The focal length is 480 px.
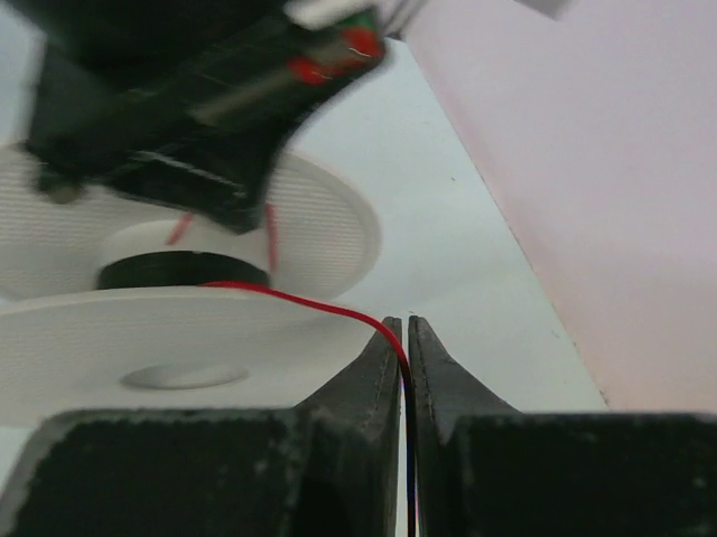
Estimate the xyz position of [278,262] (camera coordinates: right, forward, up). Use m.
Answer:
(-0.042, 0.261, 0.003)

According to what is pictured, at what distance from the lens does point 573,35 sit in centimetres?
59.3

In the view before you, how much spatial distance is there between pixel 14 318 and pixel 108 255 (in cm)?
7.6

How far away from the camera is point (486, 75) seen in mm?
698

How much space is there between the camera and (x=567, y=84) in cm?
60.9

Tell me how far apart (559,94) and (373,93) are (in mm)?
251

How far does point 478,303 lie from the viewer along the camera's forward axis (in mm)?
570

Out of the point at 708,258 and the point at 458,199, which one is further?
the point at 458,199

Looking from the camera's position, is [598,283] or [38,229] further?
[598,283]

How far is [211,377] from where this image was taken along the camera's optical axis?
0.22 m

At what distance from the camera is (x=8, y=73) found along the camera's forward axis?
404 millimetres

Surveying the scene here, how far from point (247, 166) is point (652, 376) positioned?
61.2 cm

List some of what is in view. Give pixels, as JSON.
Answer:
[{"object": "cable", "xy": [309, 303]}]

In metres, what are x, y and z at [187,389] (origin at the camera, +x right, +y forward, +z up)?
(-0.079, 0.233, -0.057)

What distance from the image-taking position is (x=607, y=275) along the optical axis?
60.7 cm

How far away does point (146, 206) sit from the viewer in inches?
8.40

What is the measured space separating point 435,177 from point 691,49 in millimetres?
327

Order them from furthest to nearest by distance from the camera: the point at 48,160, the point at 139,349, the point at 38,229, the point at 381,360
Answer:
1. the point at 38,229
2. the point at 139,349
3. the point at 48,160
4. the point at 381,360
